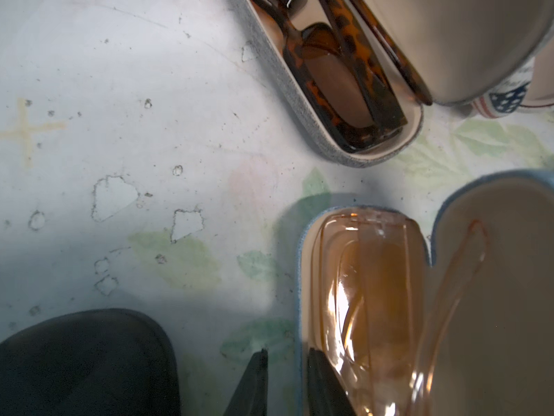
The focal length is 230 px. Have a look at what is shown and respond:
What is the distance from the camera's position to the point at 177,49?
0.128 m

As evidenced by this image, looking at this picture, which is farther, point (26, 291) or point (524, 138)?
point (524, 138)

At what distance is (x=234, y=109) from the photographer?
0.410 ft

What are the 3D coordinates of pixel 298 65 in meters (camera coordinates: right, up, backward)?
(0.010, 0.060, -0.108)

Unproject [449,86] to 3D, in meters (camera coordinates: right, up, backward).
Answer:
(0.074, 0.049, -0.100)

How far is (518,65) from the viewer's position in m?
0.078

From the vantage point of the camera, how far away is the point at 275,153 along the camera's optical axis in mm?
123

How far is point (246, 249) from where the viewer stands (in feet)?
0.370

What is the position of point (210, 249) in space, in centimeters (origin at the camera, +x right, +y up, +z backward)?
(-3.2, -1.9, -11.2)

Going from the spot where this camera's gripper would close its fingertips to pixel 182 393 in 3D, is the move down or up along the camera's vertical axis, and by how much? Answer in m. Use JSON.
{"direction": "down", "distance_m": 0.020}

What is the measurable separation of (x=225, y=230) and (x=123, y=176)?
0.053m

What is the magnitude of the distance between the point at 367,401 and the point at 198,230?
99mm

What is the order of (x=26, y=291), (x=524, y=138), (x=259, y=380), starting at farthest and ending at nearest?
1. (x=524, y=138)
2. (x=26, y=291)
3. (x=259, y=380)

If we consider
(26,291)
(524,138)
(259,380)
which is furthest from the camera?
(524,138)

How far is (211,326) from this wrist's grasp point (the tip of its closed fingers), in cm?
3.7

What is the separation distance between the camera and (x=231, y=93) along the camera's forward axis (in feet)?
0.415

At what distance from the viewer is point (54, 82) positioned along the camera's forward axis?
0.393 ft

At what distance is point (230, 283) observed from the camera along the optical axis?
0.359ft

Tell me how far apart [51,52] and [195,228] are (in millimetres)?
107

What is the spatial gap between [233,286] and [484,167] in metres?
0.156

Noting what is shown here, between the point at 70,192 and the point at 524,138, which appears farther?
the point at 524,138

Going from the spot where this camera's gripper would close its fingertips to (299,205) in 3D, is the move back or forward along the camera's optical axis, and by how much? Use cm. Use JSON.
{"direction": "forward", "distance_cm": 2.6}

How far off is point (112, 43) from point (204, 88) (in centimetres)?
5.0

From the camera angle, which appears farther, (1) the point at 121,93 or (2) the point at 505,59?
(1) the point at 121,93

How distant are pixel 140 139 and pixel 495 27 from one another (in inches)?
5.84

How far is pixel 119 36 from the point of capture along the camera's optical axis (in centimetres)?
12.7

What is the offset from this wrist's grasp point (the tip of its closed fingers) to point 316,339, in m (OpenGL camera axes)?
(0.012, 0.005, 0.000)
